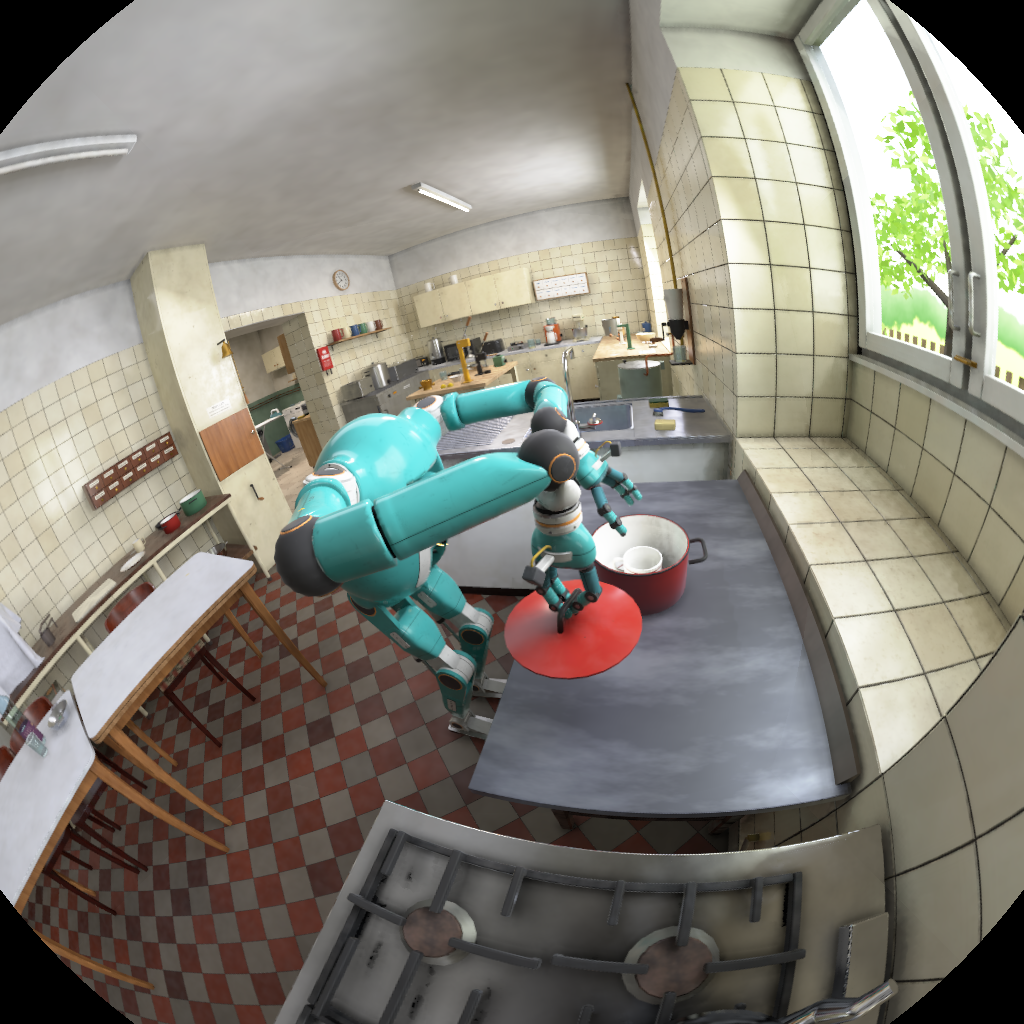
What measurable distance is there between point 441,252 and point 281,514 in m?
4.41

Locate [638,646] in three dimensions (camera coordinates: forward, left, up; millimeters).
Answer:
(672, -240, -256)

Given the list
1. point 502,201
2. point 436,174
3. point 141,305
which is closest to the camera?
point 141,305

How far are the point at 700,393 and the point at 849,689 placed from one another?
1738 millimetres

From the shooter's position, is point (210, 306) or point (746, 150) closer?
point (746, 150)

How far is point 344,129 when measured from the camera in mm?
1268

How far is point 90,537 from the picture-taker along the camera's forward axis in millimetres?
1544

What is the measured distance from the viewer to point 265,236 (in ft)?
7.78

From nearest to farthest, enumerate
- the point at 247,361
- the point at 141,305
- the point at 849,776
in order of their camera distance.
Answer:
the point at 849,776 → the point at 141,305 → the point at 247,361

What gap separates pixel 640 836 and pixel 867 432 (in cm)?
152.2

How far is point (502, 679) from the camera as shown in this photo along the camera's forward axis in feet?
5.07

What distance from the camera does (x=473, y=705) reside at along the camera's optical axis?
1.48 meters

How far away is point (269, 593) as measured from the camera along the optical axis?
2.50 meters

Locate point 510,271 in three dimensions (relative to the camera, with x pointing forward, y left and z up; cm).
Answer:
(446.2, 2.0, 323.5)

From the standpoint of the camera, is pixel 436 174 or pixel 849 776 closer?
pixel 849 776

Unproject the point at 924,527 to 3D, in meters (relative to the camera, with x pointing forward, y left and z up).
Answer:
(0.560, -1.039, -0.039)

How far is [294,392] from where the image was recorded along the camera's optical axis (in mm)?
6819

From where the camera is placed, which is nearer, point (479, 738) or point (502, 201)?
point (479, 738)

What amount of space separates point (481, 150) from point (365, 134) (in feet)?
3.48

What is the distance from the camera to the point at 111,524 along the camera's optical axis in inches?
68.03

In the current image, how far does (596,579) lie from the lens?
49.7 cm

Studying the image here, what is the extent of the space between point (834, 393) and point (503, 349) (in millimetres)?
4784

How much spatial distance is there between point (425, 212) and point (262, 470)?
3.31m
